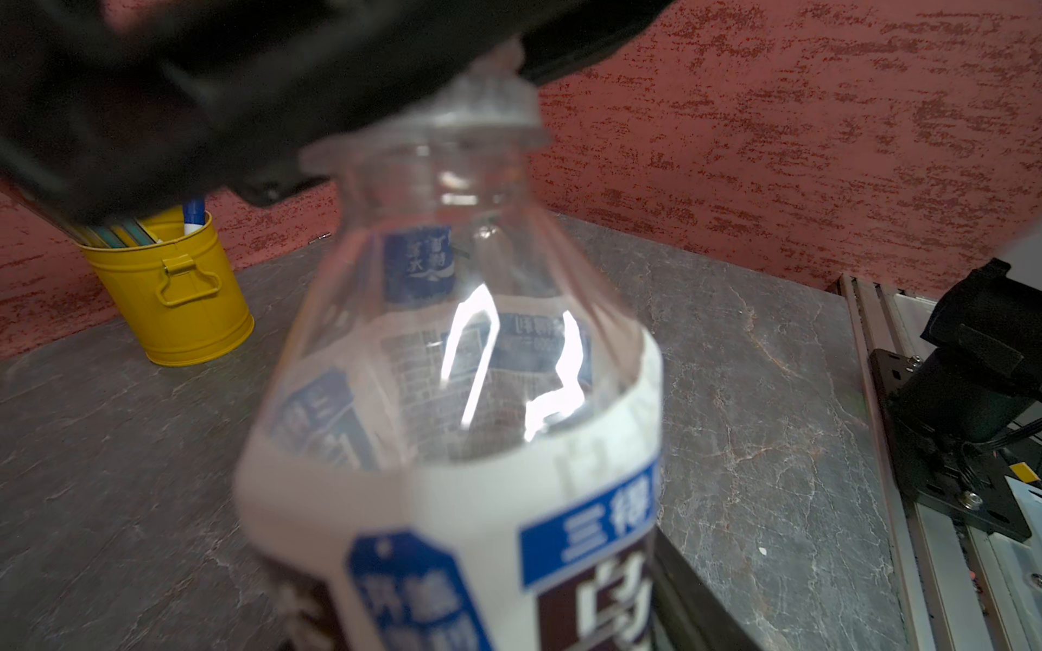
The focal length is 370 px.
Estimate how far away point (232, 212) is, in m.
0.49
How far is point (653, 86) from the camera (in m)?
0.61
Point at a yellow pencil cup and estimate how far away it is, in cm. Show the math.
Location: (171, 286)
Endpoints: (151, 245), (200, 362)
Size in the image = √((200 - 151)² + (362 - 245)²) = 127 px
Real size ≈ 11.1 cm
Depth = focal length · real size / size in the image = 370 · 11.1 / 127 = 32.3 cm
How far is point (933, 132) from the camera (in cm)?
47.3
